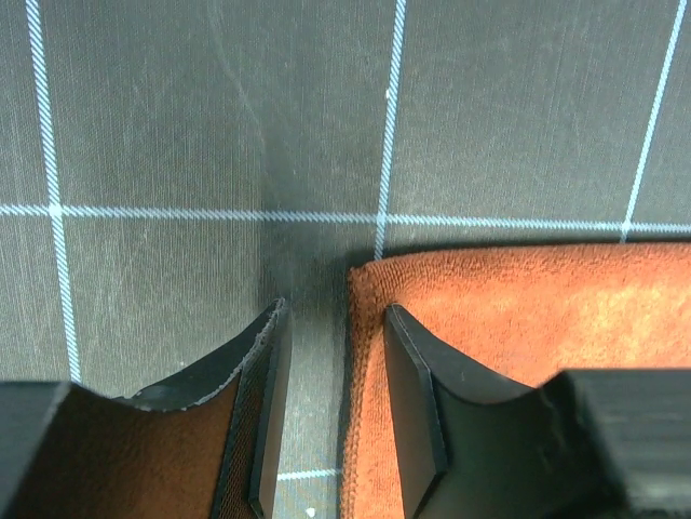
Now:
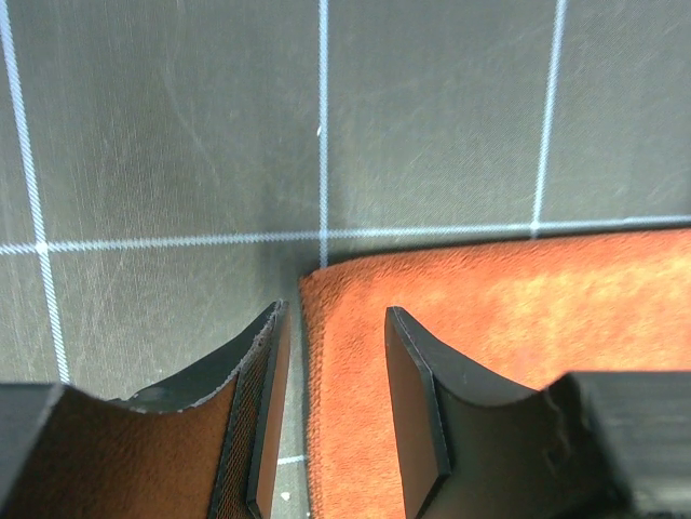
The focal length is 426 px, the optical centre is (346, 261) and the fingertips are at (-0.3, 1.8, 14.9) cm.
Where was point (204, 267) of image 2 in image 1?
[240, 247]
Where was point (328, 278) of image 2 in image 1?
[386, 273]
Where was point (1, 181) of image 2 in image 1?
[12, 127]
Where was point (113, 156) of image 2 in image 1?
[144, 107]
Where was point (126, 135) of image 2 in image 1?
[161, 83]
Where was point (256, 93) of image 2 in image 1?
[317, 41]
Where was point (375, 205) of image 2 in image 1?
[444, 188]
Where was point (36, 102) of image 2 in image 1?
[56, 32]
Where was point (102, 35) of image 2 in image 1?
out of view
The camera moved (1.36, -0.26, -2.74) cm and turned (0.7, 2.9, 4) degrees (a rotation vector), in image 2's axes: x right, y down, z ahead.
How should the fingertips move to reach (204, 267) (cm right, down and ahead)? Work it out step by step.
Match in image 1: (240, 247)
Lens distortion: small, but the shift is too small to rely on once the turn is undone
Depth by eye ≈ 16.9 cm
Right of the camera = (x − centre x) × depth / focal length = (204 − 346) × 16.9 / 426 = -5.6 cm
Down from the camera = (y − centre y) × depth / focal length = (267 − 261) × 16.9 / 426 = 0.2 cm
Offset = (right, down, depth) − fingertips = (-5.6, 0.2, 16.9) − (-0.3, 1.8, 14.9) = (-5.3, -1.6, 2.0) cm
Between the fingers? no
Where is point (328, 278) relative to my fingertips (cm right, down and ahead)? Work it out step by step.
Match in image 1: (386, 273)
Lens distortion: small
Corrected for the turn = (386, 273) rotated by (-0.7, -2.9, -4) degrees = (365, 276)
Parallax in x = 365 − 328 = 37 px
Pixels from centre = 365 − 346 = 19 px
Depth = (focal length × move right − pixels from centre × move ahead) / parallax = (426 × 1.36 − 19 × (-2.74)) / 37 = (579.36 − (-52.06)) / 37 = 631.42 / 37 = 17.1 cm
Right of the camera = (x − centre x) × depth / focal length = (328 − 346) × 17.1 / 426 = -0.7 cm
Down from the camera = (y − centre y) × depth / focal length = (278 − 261) × 17.1 / 426 = 0.7 cm
Offset = (right, down, depth) − fingertips = (-0.7, 0.7, 17.1) − (-0.3, 1.8, 14.9) = (-0.4, -1.1, 2.2) cm
Between the fingers? no
